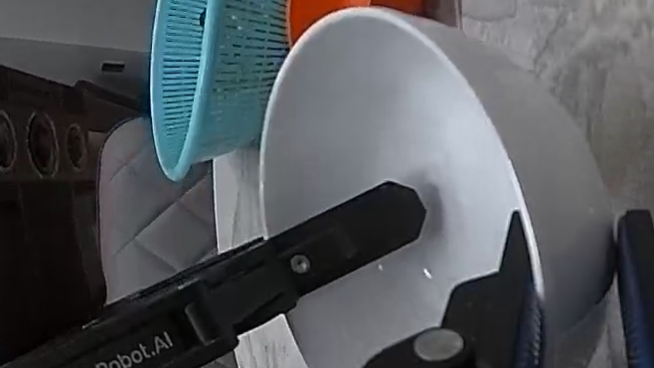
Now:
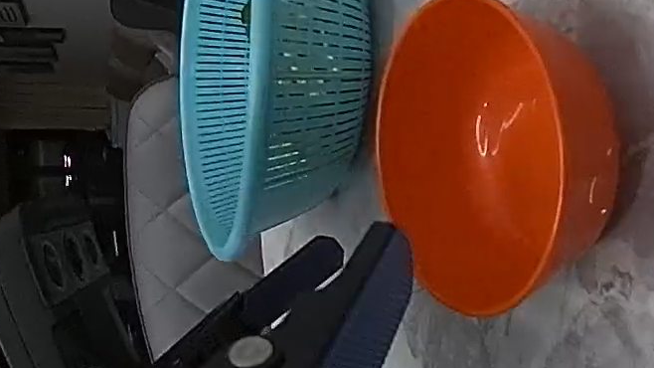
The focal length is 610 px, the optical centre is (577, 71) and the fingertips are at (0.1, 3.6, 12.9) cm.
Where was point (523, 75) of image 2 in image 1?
out of view
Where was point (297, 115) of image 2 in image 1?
[236, 60]
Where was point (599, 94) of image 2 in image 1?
out of view
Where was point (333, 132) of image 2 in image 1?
[262, 69]
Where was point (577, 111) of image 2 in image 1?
out of view
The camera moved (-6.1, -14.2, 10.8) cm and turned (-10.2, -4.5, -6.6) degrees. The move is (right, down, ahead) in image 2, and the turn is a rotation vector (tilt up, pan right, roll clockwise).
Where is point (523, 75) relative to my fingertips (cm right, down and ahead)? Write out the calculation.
Same point in image 1: out of view, so can't triangulate
Depth by eye: about 23.5 cm
Right of the camera = (x - centre x) * depth / focal length = (523 - 577) * 23.5 / 610 = -2.1 cm
Down from the camera = (y - centre y) * depth / focal length = (75 - 71) * 23.5 / 610 = 0.2 cm
From the fingertips = (right, down, depth) - fingertips = (-2.1, 0.2, 23.5) - (0.1, 3.6, 12.9) = (-2.2, -3.4, 10.6) cm
Is that point where the fingertips would close? no
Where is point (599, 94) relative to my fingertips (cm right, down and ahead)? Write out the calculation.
Same point in image 1: out of view, so can't triangulate
Depth by eye: about 19.4 cm
Right of the camera = (x - centre x) * depth / focal length = (599 - 577) * 19.4 / 610 = 0.7 cm
Down from the camera = (y - centre y) * depth / focal length = (94 - 71) * 19.4 / 610 = 0.7 cm
From the fingertips = (right, down, depth) - fingertips = (0.7, 0.7, 19.4) - (0.1, 3.6, 12.9) = (0.6, -2.9, 6.5) cm
Is that point where the fingertips would close? no
